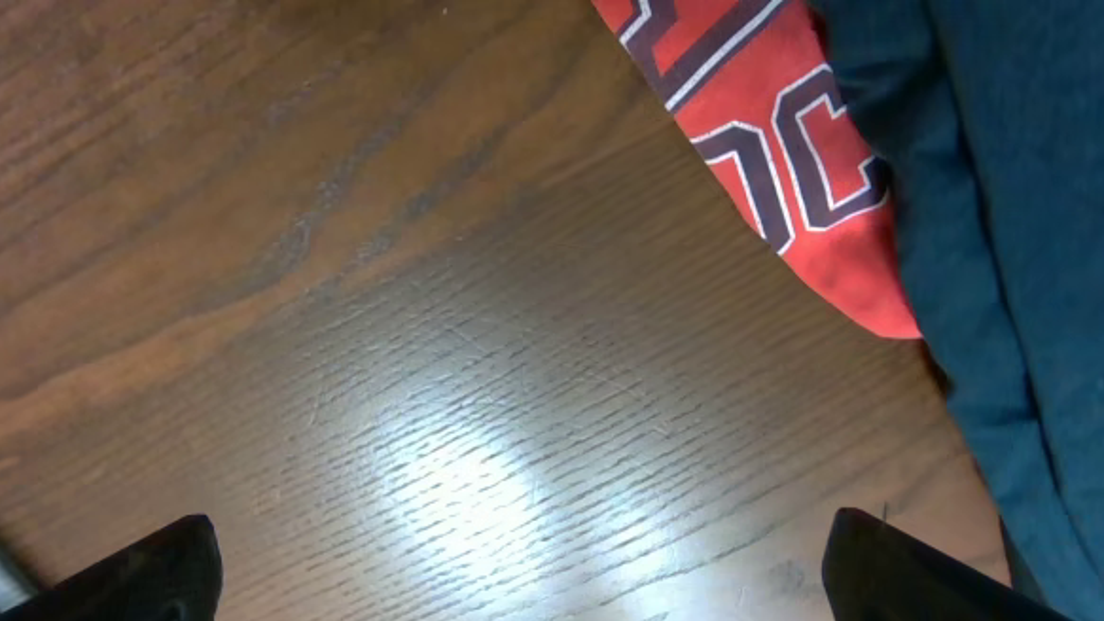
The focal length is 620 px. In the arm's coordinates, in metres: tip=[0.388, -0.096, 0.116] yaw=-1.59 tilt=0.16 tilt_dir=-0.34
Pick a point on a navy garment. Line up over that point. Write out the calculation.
Navy garment: at (983, 84)
Where the gripper would land: (501, 338)
Error right in the image ≈ 0.123 m
Error up in the image ≈ 0.079 m
Image right, in the arm's axes = (cos(yaw), sin(yaw)) = (cos(-1.59), sin(-1.59)) = (-0.019, -1.000)
Image up, in the arm's axes = (-sin(yaw), cos(yaw)) = (1.000, -0.019)
Move = error right × image right + error up × image up = 0.123 × (-0.019, -1.000) + 0.079 × (1.000, -0.019) = (0.077, -0.125) m
Target = tip + move = (0.388, -0.096) + (0.077, -0.125) = (0.465, -0.221) m
Distance to move = √(0.077² + (-0.125)²) = 0.147 m
Lined up before the move (within 0.02 m)? 0.147 ≥ 0.02, so no
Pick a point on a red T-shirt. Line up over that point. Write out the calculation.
Red T-shirt: at (726, 53)
Where the gripper would land: (501, 338)
Error right in the image ≈ 0.066 m
Error up in the image ≈ 0.090 m
Image right, in the arm's axes = (cos(yaw), sin(yaw)) = (cos(-1.59), sin(-1.59)) = (-0.019, -1.000)
Image up, in the arm's axes = (-sin(yaw), cos(yaw)) = (1.000, -0.019)
Move = error right × image right + error up × image up = 0.066 × (-0.019, -1.000) + 0.090 × (1.000, -0.019) = (0.089, -0.068) m
Target = tip + move = (0.388, -0.096) + (0.089, -0.068) = (0.477, -0.164) m
Distance to move = √(0.089² + (-0.068)²) = 0.112 m
Lined up before the move (within 0.02 m)? 0.112 ≥ 0.02, so no
